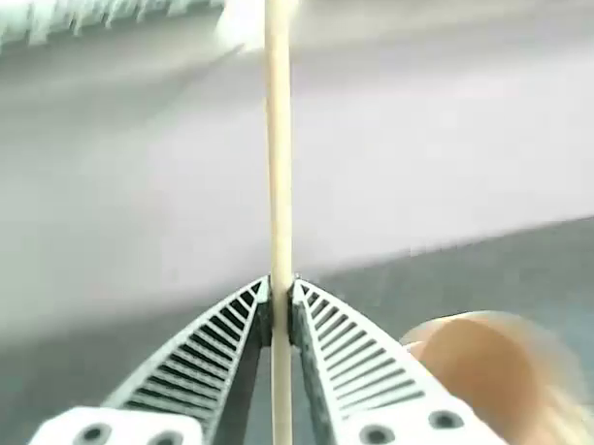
Distance of the spot at pixel (x=222, y=270) from the lens? [m] No need to be exact. Number only.
0.48
What is the distance between the camera and the spot at pixel (x=18, y=408)? [m] No need to be exact. Number only.
0.41
depth of the spot at pixel (x=517, y=245)
[m] No need to be exact. Number only.
0.46
Need to know the nearer one: the spot at pixel (x=195, y=439) or the spot at pixel (x=34, y=420).
spot at pixel (x=195, y=439)
Please estimate how far the spot at pixel (x=34, y=420) lies from the spot at pixel (x=195, y=439). [m] No need to be exact. Number only.
0.42
